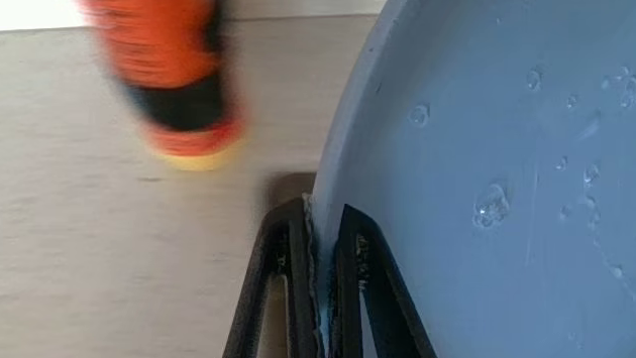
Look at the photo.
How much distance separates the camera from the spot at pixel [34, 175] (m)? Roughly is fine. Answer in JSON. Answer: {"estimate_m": 0.34}
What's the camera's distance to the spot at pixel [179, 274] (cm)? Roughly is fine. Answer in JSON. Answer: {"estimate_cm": 32}
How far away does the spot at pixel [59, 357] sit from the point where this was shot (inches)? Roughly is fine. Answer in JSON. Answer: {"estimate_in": 12}
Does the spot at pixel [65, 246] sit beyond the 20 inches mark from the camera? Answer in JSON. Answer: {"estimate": false}
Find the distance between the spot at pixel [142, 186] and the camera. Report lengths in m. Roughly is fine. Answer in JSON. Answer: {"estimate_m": 0.34}
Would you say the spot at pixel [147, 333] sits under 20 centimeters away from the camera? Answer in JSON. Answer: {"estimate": false}
